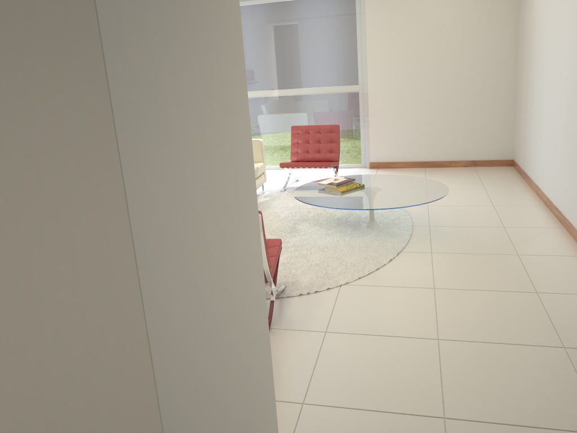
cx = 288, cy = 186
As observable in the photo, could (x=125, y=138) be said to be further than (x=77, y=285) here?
No

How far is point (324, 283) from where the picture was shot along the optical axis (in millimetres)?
3918

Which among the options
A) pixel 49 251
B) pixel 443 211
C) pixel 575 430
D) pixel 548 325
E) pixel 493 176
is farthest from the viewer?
pixel 493 176

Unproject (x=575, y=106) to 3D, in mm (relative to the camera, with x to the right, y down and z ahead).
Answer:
(2536, -709, 4415)

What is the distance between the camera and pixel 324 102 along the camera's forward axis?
25.3 ft

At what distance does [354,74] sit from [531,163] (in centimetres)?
280

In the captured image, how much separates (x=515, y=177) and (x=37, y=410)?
6.51 m

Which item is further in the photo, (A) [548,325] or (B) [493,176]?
(B) [493,176]

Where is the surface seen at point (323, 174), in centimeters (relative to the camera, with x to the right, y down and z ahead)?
(53, -19, 758)

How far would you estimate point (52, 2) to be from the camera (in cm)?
93

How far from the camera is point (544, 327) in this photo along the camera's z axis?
3.11 metres

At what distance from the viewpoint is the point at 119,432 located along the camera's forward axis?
1.17 m

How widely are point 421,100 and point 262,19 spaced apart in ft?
8.85

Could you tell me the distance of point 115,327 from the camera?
1094mm

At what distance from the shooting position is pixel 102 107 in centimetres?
96

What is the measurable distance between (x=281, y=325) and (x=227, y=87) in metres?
2.20

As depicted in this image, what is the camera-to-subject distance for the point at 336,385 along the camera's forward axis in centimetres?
270

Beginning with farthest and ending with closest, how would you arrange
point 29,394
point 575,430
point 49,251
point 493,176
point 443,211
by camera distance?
point 493,176 → point 443,211 → point 575,430 → point 29,394 → point 49,251

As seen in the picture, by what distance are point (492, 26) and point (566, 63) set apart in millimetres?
2411

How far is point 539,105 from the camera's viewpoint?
568cm

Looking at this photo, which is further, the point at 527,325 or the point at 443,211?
the point at 443,211

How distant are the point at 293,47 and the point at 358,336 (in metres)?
5.42

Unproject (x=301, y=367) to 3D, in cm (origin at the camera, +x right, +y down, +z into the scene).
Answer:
(8, 104, 288)
